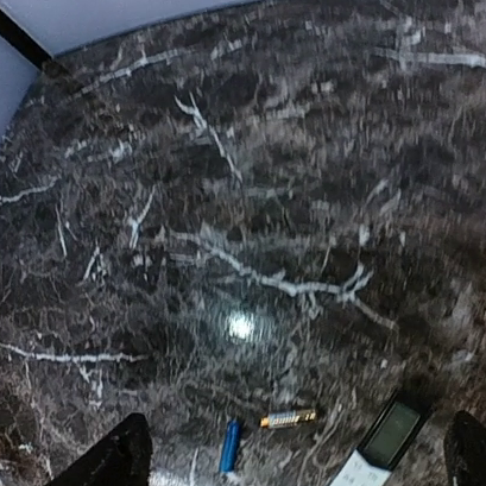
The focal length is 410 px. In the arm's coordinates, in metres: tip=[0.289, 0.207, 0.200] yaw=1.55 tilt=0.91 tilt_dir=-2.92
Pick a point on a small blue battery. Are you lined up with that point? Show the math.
Small blue battery: pixel (232, 431)
Spot straight below the gripper: (379, 415)
Offset right in the picture: about -0.115 m
Offset up in the picture: about -0.013 m
Picture right, in the arm's axes = (cos(yaw), sin(yaw)) = (cos(1.55), sin(1.55)) = (0.021, 1.000)
Picture up, in the arm's axes = (-sin(yaw), cos(yaw)) = (-1.000, 0.021)
Move = offset right * picture right + offset up * picture up = -0.115 * (0.021, 1.000) + (-0.013) * (-1.000, 0.021) = (0.011, -0.115) m
New position = tip + move = (0.289, 0.207) + (0.011, -0.115) = (0.300, 0.092) m
Length of the move = sqrt(0.011^2 + (-0.115)^2) = 0.116 m
Lined up (within 0.02 m)? 0.116 >= 0.02, so no
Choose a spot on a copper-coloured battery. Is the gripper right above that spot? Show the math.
Copper-coloured battery: pixel (288, 420)
Spot straight below the gripper: (379, 415)
Offset right in the picture: about -0.068 m
Offset up in the picture: about -0.002 m
Picture right, in the arm's axes = (cos(yaw), sin(yaw)) = (cos(1.55), sin(1.55)) = (0.021, 1.000)
Picture up, in the arm's axes = (-sin(yaw), cos(yaw)) = (-1.000, 0.021)
Move = offset right * picture right + offset up * picture up = -0.068 * (0.021, 1.000) + (-0.002) * (-1.000, 0.021) = (0.001, -0.068) m
New position = tip + move = (0.289, 0.207) + (0.001, -0.068) = (0.290, 0.139) m
Length of the move = sqrt(0.001^2 + (-0.068)^2) = 0.068 m
Lined up (within 0.02 m)? 0.068 >= 0.02, so no
